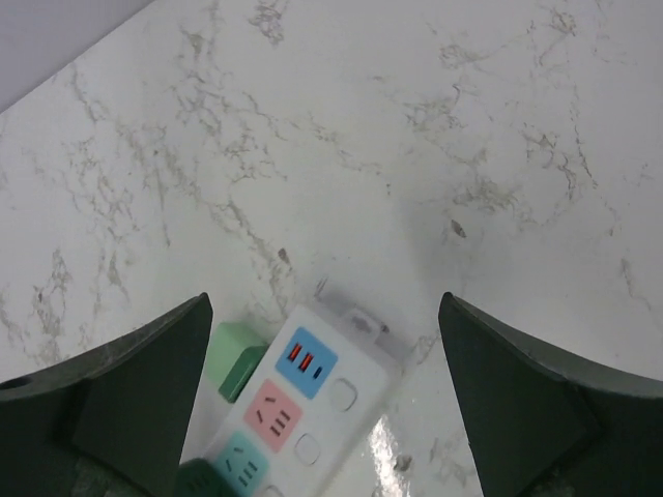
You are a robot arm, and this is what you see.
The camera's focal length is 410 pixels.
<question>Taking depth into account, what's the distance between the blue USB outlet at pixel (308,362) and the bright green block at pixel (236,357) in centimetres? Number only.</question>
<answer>5.8</answer>
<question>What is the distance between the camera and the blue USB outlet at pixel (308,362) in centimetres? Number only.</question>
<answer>25.5</answer>
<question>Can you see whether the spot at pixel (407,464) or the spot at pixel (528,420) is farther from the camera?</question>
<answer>spot at pixel (407,464)</answer>
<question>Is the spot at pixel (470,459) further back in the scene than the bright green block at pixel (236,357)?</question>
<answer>no</answer>
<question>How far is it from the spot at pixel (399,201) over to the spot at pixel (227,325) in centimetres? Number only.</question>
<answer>15.4</answer>
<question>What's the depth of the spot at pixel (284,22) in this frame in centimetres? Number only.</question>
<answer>34.7</answer>
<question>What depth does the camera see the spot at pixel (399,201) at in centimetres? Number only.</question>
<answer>27.9</answer>
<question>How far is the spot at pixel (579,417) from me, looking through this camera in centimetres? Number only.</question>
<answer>6.7</answer>
